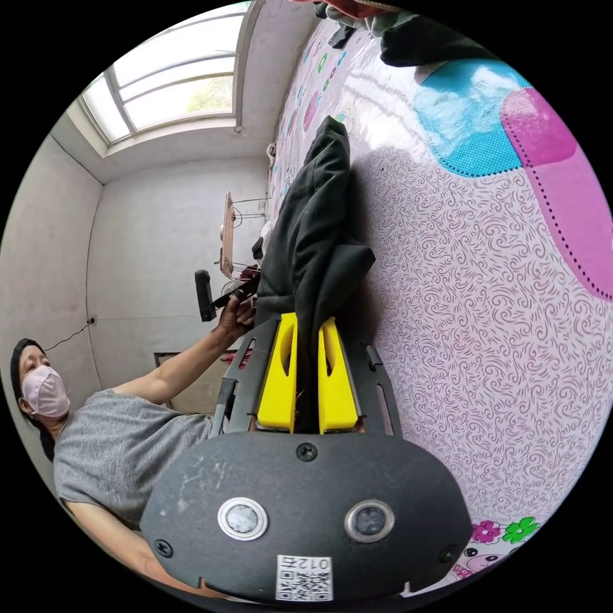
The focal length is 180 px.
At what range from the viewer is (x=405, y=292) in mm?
229

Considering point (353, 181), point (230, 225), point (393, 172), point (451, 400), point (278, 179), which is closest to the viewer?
point (451, 400)

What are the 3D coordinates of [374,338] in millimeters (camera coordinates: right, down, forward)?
(117, 43, 302)

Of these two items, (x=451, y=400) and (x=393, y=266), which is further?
(x=393, y=266)

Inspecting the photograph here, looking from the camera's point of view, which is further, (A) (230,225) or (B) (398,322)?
(A) (230,225)

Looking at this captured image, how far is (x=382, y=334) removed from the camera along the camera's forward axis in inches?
11.08

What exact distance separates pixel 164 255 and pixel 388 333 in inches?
160.86

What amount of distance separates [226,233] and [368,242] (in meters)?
2.442

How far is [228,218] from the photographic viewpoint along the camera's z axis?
218.5cm

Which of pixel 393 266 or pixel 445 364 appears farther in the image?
pixel 393 266

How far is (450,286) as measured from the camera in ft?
0.533

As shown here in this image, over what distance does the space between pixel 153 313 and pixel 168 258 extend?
3.749 ft

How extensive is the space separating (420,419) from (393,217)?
11.73 inches

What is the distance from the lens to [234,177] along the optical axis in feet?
9.831

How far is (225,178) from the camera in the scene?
115.96 inches

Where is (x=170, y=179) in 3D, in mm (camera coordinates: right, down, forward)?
(-2967, -2905, 2523)

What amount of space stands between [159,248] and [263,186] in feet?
8.266

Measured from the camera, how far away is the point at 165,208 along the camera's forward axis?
8.630 feet

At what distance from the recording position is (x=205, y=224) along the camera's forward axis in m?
3.005

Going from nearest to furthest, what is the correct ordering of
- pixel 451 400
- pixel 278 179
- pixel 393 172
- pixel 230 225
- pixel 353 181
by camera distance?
pixel 451 400, pixel 393 172, pixel 353 181, pixel 278 179, pixel 230 225

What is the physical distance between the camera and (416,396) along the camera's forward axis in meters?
0.206

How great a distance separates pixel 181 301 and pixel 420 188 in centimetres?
387.6

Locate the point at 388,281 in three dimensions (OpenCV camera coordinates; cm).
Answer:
(12.6, -5.0, 26.3)
